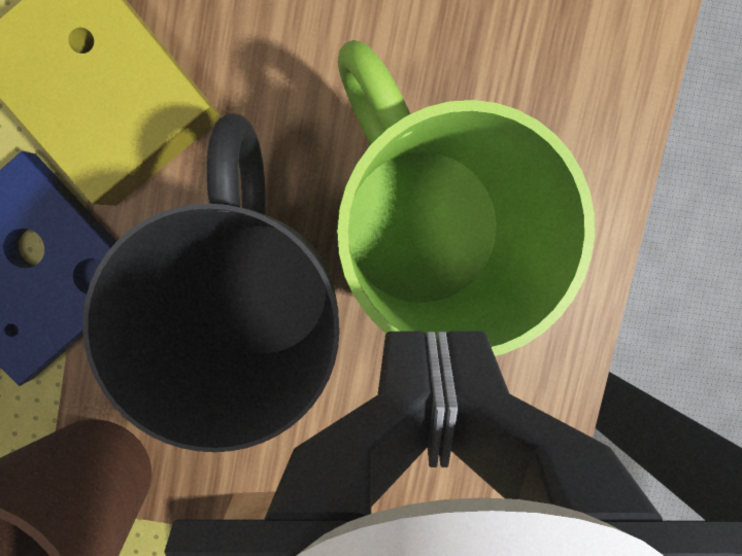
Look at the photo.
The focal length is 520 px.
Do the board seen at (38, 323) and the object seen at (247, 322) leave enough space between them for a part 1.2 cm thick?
Yes.

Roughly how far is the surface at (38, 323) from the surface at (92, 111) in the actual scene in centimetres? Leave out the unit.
9.9

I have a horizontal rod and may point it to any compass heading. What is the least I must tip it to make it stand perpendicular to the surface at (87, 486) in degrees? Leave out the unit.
7

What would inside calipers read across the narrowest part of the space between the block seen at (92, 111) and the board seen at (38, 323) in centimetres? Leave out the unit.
1.1

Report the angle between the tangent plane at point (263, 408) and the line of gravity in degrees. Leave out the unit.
3

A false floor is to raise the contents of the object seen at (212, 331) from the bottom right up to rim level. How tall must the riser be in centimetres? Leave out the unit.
9.1

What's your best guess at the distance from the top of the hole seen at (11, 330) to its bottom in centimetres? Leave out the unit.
0.7

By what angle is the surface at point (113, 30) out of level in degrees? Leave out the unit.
0

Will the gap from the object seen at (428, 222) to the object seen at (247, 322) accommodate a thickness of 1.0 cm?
No.

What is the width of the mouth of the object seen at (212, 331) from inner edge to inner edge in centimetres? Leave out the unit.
7.3

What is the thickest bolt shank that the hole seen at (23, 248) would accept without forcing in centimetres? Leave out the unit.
1.8

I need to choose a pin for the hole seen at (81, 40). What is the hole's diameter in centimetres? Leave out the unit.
1.0

